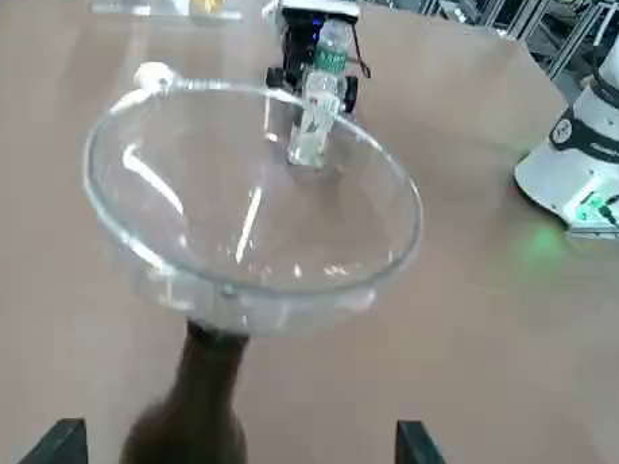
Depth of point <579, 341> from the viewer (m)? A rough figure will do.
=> ~0.70 metres
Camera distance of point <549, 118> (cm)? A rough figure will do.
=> ~116 centimetres
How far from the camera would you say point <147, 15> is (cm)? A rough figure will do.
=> ~101 centimetres
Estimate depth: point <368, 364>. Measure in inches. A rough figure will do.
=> ~23 inches
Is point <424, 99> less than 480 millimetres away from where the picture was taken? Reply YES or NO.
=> NO
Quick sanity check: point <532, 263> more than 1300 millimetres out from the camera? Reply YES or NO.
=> NO
